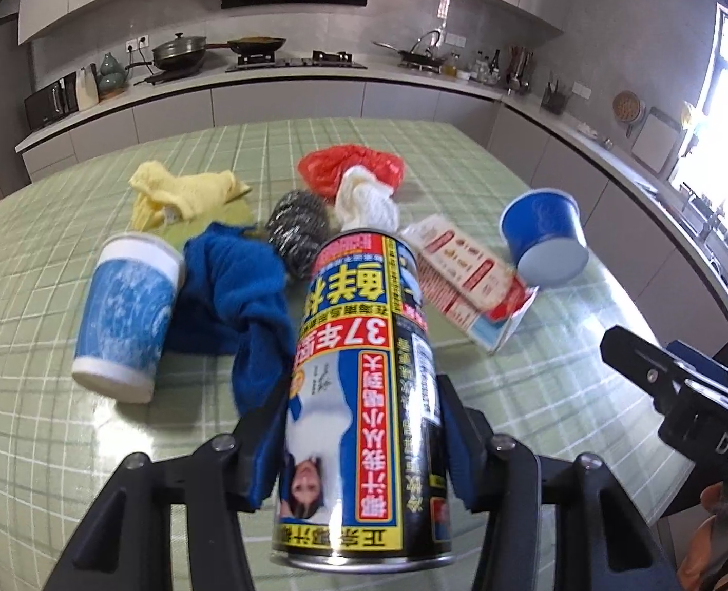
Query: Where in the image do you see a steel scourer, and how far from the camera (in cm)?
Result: [296, 228], 21.0cm
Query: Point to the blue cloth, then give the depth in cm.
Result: [237, 292], 16.4cm
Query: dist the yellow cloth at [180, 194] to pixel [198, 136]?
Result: 27.4cm.
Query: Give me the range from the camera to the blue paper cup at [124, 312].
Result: 12.7cm.
